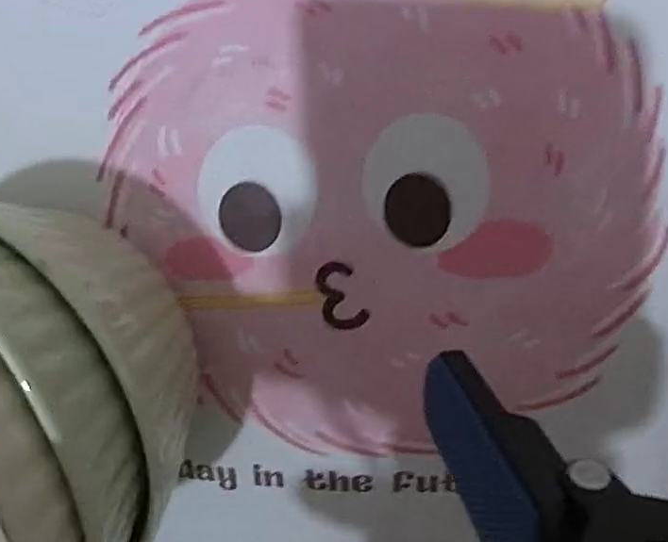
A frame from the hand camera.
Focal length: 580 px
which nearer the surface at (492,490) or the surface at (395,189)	surface at (492,490)
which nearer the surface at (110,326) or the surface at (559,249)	surface at (110,326)
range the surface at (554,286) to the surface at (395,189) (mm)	52
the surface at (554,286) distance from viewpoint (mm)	152
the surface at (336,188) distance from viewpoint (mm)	154
